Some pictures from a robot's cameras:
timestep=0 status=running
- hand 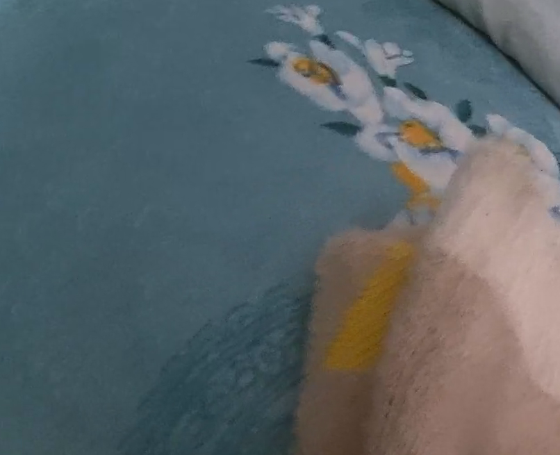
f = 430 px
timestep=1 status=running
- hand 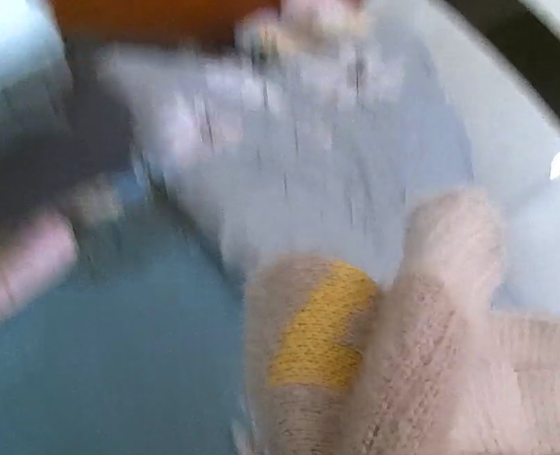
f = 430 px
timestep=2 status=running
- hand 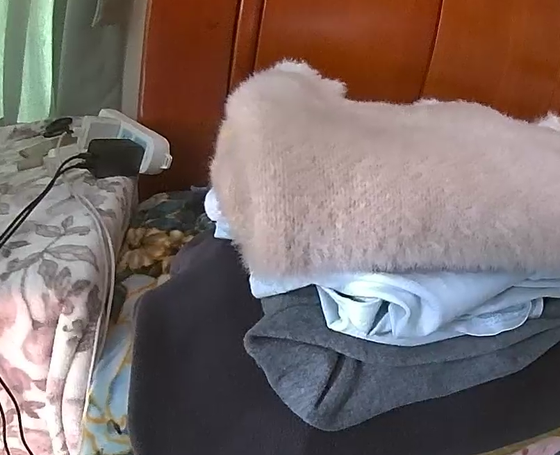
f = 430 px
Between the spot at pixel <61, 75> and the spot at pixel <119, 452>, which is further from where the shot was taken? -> The spot at pixel <61, 75>.
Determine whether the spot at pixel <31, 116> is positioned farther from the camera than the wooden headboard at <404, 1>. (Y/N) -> Y.
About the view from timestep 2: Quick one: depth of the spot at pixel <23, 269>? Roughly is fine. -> 31 centimetres.
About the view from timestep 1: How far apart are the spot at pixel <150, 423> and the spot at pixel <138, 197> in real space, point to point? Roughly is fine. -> 30 centimetres.
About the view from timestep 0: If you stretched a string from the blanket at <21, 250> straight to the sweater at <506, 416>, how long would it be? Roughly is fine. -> 19 centimetres.
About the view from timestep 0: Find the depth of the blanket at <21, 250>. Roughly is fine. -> 15 centimetres.
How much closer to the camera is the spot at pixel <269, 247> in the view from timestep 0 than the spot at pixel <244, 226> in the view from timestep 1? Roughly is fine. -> 37 centimetres.
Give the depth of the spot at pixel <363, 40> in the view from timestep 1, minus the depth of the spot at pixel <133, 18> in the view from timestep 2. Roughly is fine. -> 24 centimetres.
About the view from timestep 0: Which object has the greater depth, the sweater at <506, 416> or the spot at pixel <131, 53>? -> The spot at pixel <131, 53>.
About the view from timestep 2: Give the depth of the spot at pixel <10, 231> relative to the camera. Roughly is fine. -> 35 centimetres.
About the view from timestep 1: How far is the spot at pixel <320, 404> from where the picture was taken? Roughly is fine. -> 10 centimetres.
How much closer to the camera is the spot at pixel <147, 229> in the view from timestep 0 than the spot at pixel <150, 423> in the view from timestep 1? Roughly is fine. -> 19 centimetres.
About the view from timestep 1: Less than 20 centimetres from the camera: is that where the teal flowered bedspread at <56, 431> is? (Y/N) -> N.
